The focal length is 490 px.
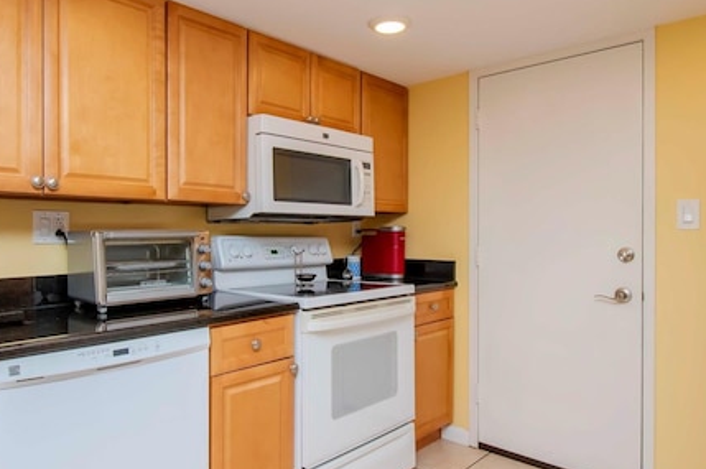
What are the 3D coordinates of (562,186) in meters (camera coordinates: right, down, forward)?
(1.03, -0.24, 2.51)

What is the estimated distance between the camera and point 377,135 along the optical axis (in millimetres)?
2845

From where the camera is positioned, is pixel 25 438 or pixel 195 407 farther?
pixel 195 407

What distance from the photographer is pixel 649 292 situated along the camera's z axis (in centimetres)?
228

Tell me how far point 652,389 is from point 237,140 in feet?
7.03

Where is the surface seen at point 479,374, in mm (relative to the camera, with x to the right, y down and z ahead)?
(701, 784, 2794)

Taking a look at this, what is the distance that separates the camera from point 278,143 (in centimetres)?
215

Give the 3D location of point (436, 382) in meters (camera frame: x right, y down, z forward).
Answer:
(0.46, 0.82, 2.75)

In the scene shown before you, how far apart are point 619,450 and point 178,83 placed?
8.32 feet

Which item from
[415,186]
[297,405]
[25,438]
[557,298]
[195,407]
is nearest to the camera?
[25,438]

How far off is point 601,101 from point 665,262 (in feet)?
2.60

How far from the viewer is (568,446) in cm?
250

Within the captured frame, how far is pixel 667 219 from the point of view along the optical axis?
2241 millimetres

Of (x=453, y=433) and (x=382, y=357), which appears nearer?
(x=382, y=357)

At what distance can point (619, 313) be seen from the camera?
235 centimetres

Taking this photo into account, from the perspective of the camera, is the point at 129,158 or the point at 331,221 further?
the point at 331,221

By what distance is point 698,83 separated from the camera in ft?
7.13

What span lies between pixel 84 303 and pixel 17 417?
57 cm

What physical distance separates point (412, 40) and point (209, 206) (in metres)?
1.25

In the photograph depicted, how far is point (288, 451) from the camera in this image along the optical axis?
6.25 feet

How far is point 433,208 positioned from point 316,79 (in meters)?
1.05

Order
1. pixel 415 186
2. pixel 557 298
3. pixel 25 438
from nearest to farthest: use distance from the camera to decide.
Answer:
pixel 25 438, pixel 557 298, pixel 415 186

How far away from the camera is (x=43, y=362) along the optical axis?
1.24 metres
